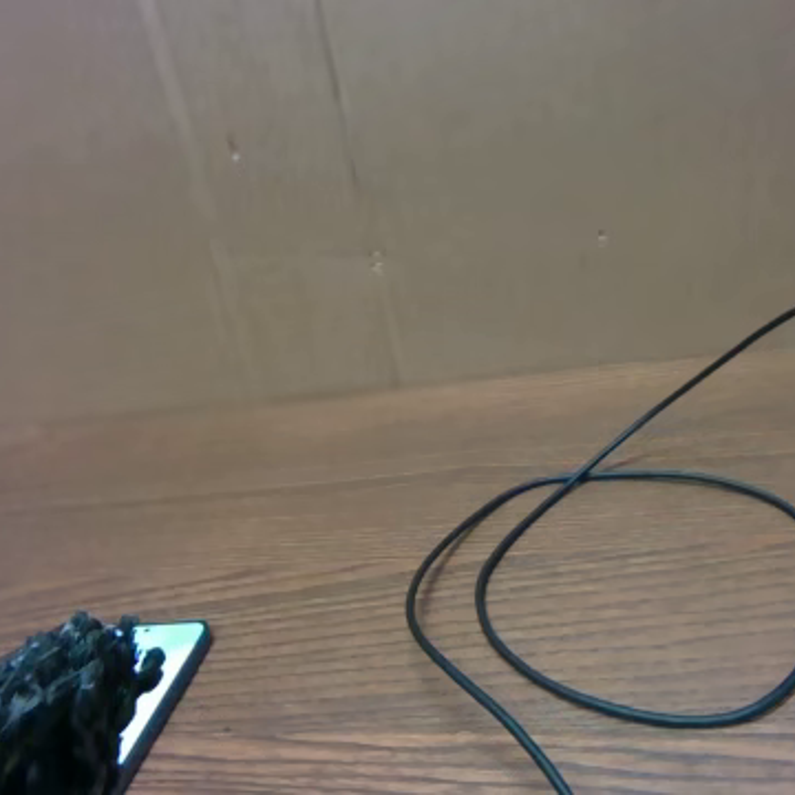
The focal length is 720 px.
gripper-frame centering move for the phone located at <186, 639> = left by 0.161 m / down by 0.205 m
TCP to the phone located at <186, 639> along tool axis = 0.218 m
